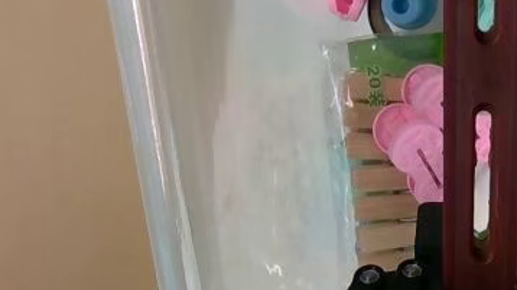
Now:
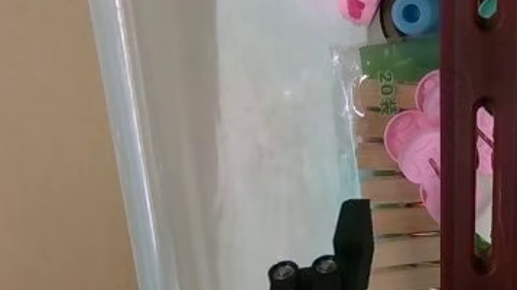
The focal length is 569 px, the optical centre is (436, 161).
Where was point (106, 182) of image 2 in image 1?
[95, 184]
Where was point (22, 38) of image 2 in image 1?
[30, 47]
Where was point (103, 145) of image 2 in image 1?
[97, 150]
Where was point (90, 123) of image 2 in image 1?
[86, 129]
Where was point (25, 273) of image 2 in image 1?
[0, 267]
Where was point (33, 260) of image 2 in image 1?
[11, 255]
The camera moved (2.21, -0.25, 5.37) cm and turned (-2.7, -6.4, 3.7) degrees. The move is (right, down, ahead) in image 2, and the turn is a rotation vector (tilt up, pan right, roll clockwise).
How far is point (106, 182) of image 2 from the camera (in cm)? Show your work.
Match in image 1: (95, 184)
Lens distortion: small
Without the rotation = (95, 184) rotated by (2.7, 6.4, -3.7) degrees = (178, 175)
Disparity in x = 178 - 106 = 72 px
Pixels from centre = 178 - 436 = -258 px
Depth = (focal length * move right - pixels from centre * move ahead) / disparity = (569 * 2.21 - (-258) * 5.37) / 72 = (1257.49 - (-1385.46)) / 72 = 2642.95 / 72 = 36.7 cm
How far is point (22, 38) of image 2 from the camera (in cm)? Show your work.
Match in image 1: (30, 47)
Lens distortion: too large to triangulate
Estimated depth: about 34.6 cm
